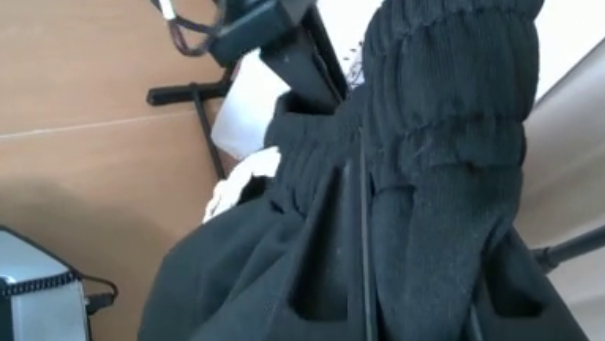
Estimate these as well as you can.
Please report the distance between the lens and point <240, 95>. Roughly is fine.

Roughly 3 ft.

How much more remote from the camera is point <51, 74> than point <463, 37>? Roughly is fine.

Roughly 4 ft.

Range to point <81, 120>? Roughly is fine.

Roughly 4 ft.

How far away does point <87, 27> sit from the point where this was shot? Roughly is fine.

Roughly 5 ft.

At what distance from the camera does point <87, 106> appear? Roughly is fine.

Roughly 4 ft.

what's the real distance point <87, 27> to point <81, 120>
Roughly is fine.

Roughly 1 ft.

